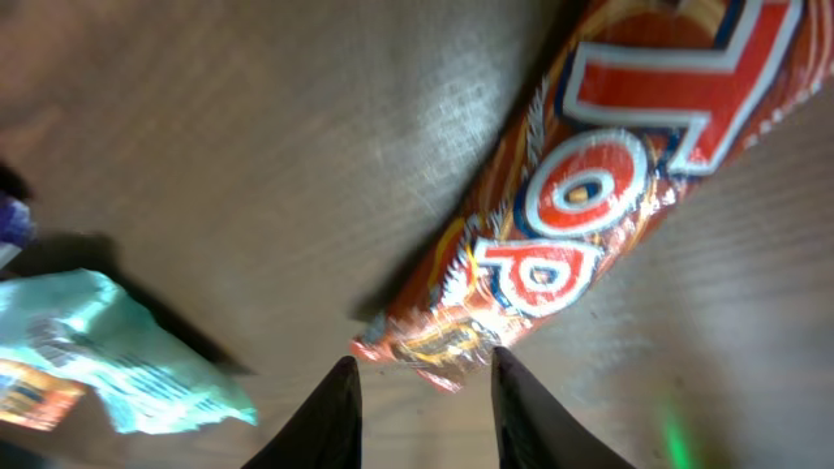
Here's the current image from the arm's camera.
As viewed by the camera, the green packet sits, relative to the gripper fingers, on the left.
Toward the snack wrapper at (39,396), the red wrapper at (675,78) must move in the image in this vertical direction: down.
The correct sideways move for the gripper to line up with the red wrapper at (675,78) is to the right.
